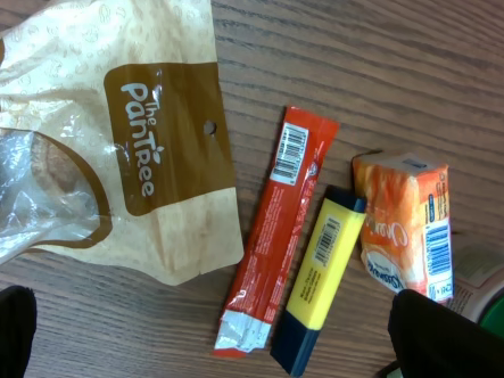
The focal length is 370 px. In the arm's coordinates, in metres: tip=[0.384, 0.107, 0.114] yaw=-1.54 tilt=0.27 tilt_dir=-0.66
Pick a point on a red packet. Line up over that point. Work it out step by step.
Red packet: pixel (270, 224)
Spot straight below the gripper: (182, 197)
Error right in the picture: about 0.050 m
Error up in the picture: about -0.021 m
Picture right, in the arm's axes = (cos(yaw), sin(yaw)) = (cos(-1.54), sin(-1.54)) = (0.031, -1.000)
Picture up, in the arm's axes = (-sin(yaw), cos(yaw)) = (1.000, 0.031)
Move = error right * picture right + error up * picture up = 0.050 * (0.031, -1.000) + (-0.021) * (1.000, 0.031) = (-0.019, -0.051) m
New position = tip + move = (0.384, 0.107) + (-0.019, -0.051) = (0.365, 0.056) m
Length of the move = sqrt((-0.019)^2 + (-0.051)^2) = 0.054 m
Lined up before moving (within 0.02 m)? 0.054 >= 0.02, so no
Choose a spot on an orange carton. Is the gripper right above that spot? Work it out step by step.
Orange carton: pixel (410, 236)
Spot straight below the gripper: (182, 197)
Error right in the picture: about 0.110 m
Error up in the picture: about -0.016 m
Picture right, in the arm's axes = (cos(yaw), sin(yaw)) = (cos(-1.54), sin(-1.54)) = (0.031, -1.000)
Picture up, in the arm's axes = (-sin(yaw), cos(yaw)) = (1.000, 0.031)
Move = error right * picture right + error up * picture up = 0.110 * (0.031, -1.000) + (-0.016) * (1.000, 0.031) = (-0.013, -0.110) m
New position = tip + move = (0.384, 0.107) + (-0.013, -0.110) = (0.371, -0.003) m
Length of the move = sqrt((-0.013)^2 + (-0.110)^2) = 0.111 m
Lined up (within 0.02 m)? 0.111 >= 0.02, so no
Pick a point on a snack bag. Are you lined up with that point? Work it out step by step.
Snack bag: pixel (82, 139)
Spot straight below the gripper: (182, 197)
Error right in the picture: about -0.046 m
Error up in the picture: about 0.032 m
Picture right, in the arm's axes = (cos(yaw), sin(yaw)) = (cos(-1.54), sin(-1.54)) = (0.031, -1.000)
Picture up, in the arm's axes = (-sin(yaw), cos(yaw)) = (1.000, 0.031)
Move = error right * picture right + error up * picture up = -0.046 * (0.031, -1.000) + 0.032 * (1.000, 0.031) = (0.031, 0.047) m
New position = tip + move = (0.384, 0.107) + (0.031, 0.047) = (0.415, 0.154) m
Length of the move = sqrt(0.031^2 + 0.047^2) = 0.056 m
Lined up (within 0.02 m)? 0.056 >= 0.02, so no
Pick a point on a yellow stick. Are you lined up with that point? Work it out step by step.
Yellow stick: pixel (323, 261)
Spot straight below the gripper: (182, 197)
Error right in the picture: about 0.081 m
Error up in the picture: about -0.042 m
Picture right, in the arm's axes = (cos(yaw), sin(yaw)) = (cos(-1.54), sin(-1.54)) = (0.031, -1.000)
Picture up, in the arm's axes = (-sin(yaw), cos(yaw)) = (1.000, 0.031)
Move = error right * picture right + error up * picture up = 0.081 * (0.031, -1.000) + (-0.042) * (1.000, 0.031) = (-0.039, -0.082) m
New position = tip + move = (0.384, 0.107) + (-0.039, -0.082) = (0.345, 0.025) m
Length of the move = sqrt((-0.039)^2 + (-0.082)^2) = 0.091 m
Lined up (within 0.02 m)? 0.091 >= 0.02, so no
